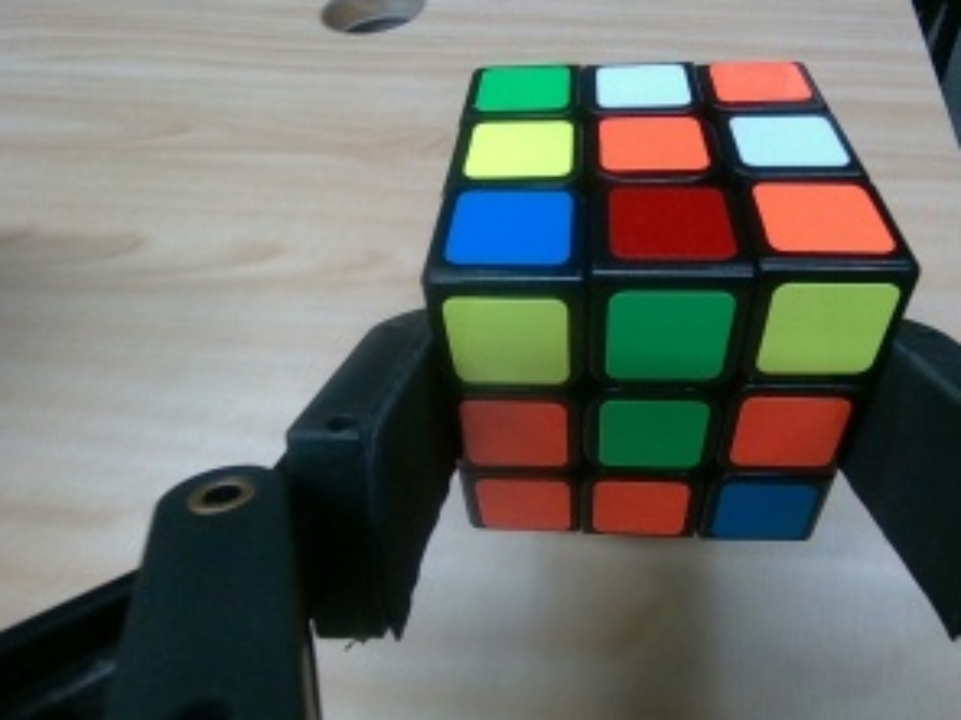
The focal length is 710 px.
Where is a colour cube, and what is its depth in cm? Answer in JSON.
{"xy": [669, 278], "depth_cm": 7.7}
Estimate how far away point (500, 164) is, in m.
0.09
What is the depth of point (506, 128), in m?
0.10
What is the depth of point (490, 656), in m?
0.15
